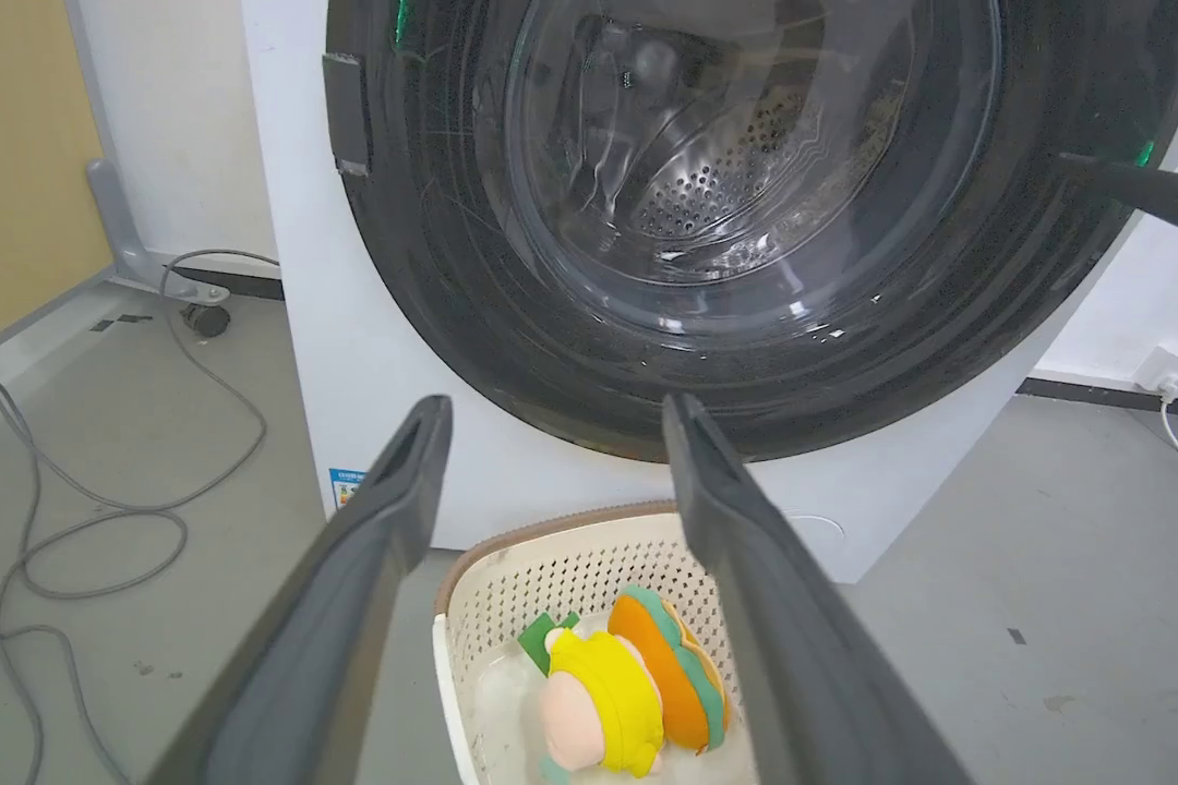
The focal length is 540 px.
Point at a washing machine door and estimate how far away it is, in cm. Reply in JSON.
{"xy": [485, 328], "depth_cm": 38.9}
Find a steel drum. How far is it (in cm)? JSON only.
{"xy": [736, 164], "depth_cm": 40.3}
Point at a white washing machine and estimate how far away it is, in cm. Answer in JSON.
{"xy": [311, 328], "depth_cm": 42.2}
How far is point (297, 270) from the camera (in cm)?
39.3
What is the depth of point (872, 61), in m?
0.346
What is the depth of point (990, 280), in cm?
36.5
